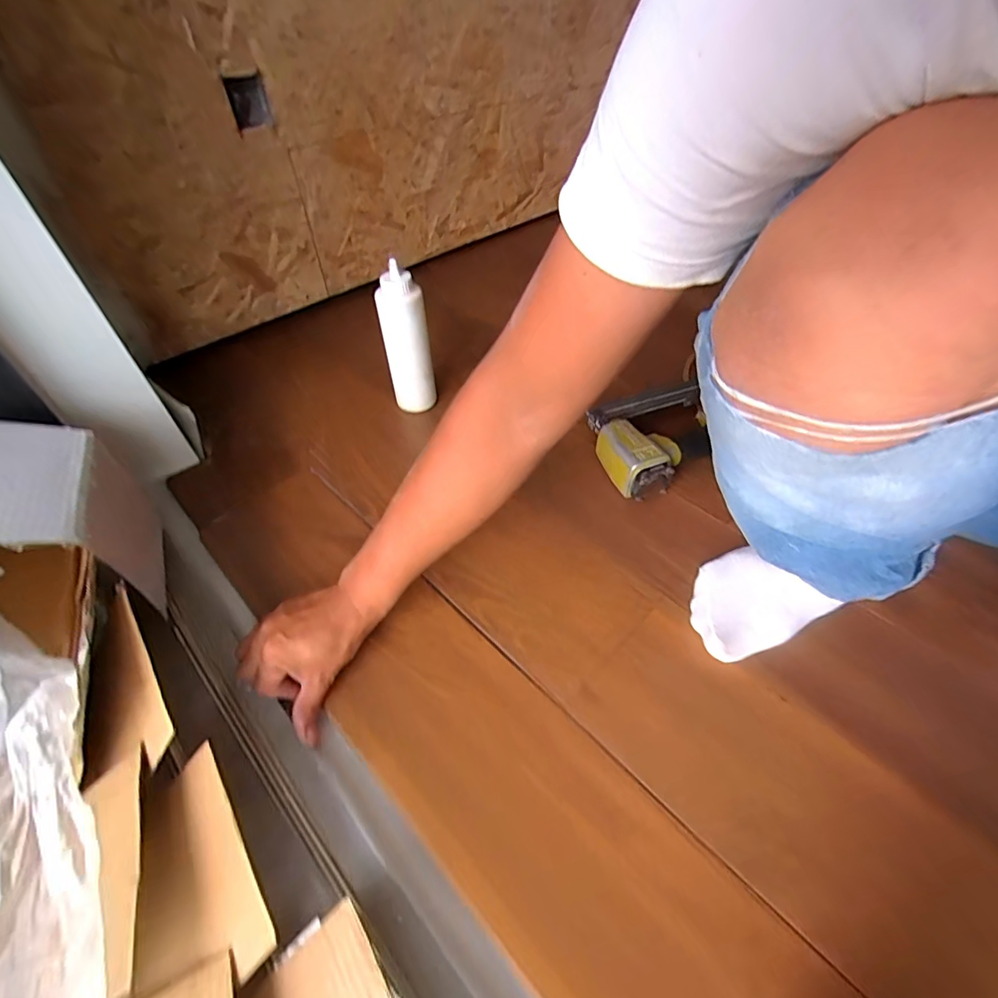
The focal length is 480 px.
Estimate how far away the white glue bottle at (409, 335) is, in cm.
68.8
